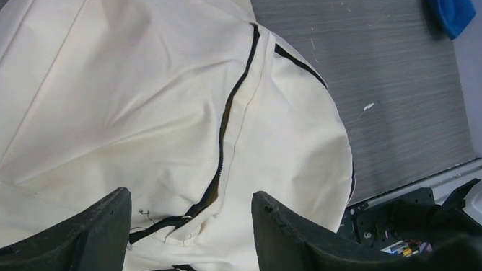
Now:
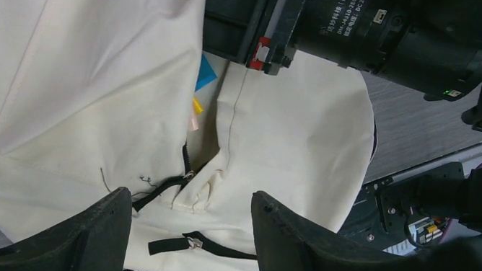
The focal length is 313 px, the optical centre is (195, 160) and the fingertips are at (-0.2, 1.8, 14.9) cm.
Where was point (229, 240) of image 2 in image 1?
out of view
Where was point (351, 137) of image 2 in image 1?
[331, 179]
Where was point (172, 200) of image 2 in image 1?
[165, 235]
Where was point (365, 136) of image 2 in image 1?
[343, 178]
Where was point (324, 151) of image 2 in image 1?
[307, 191]
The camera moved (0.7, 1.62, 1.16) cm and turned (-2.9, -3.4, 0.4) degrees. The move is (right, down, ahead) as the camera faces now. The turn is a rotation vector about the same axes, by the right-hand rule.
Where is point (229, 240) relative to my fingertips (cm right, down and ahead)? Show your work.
In image 1: out of view, so can't triangulate
Depth by eye ≈ 29.6 cm
Right of the camera = (x - centre x) × depth / focal length = (229 - 195) × 29.6 / 313 = 3.2 cm
Down from the camera = (y - centre y) × depth / focal length = (240 - 160) × 29.6 / 313 = 7.6 cm
From the fingertips = (right, down, depth) - fingertips = (3.2, 7.6, 29.6) - (-0.2, 1.8, 14.9) = (3.4, 5.8, 14.7) cm
Would closing now pinch that exact spot? no
